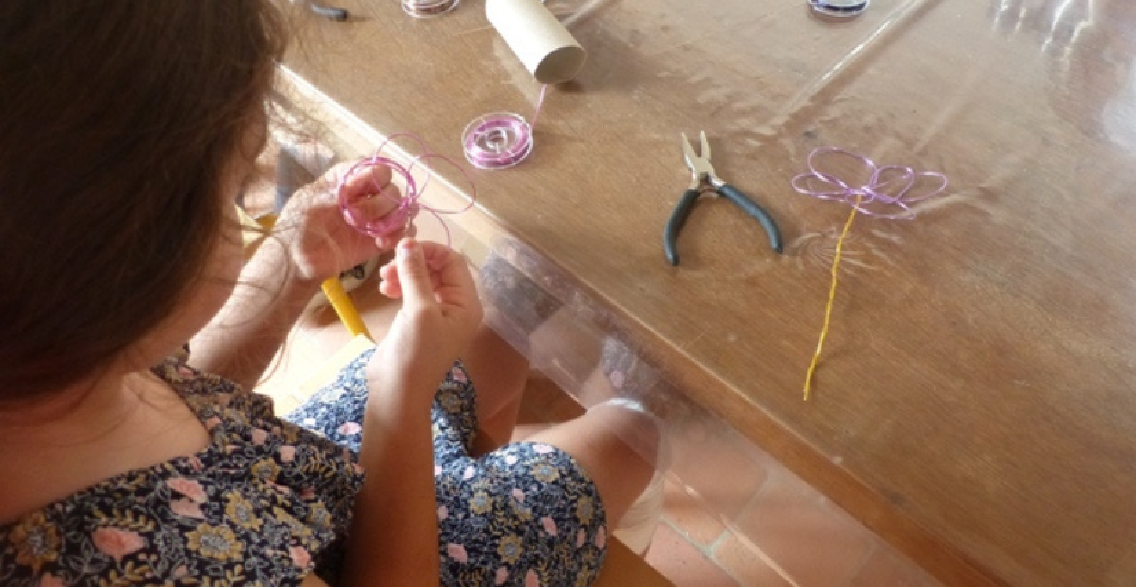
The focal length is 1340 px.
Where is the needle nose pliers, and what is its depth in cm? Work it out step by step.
Location: (718, 186)
Edges: (683, 157), (782, 247)
Size in the image = sqrt((782 - 683)^2 + (247 - 157)^2) = 134 px
Actual size: about 10.7 cm
Distance from the camera = focal length * actual size / size in the image = 1340 * 10.7 / 134 = 107.0 cm
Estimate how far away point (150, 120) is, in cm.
81.6
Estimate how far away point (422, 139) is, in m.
1.149
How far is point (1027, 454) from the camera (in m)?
0.932
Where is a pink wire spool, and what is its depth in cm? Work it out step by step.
Location: (500, 138)
Edges: (466, 159), (547, 91)
Size in the image = sqrt((547 - 466)^2 + (159 - 91)^2) = 106 px
Actual size: about 9.0 cm
Distance from the camera = focal length * actual size / size in the image = 1340 * 9.0 / 106 = 113.8 cm
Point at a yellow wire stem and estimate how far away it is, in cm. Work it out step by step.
Location: (831, 302)
Edges: (804, 400), (857, 197)
Size in the image = sqrt((857 - 804)^2 + (400 - 197)^2) = 210 px
Actual size: about 15.5 cm
Distance from the camera = focal length * actual size / size in the image = 1340 * 15.5 / 210 = 98.9 cm
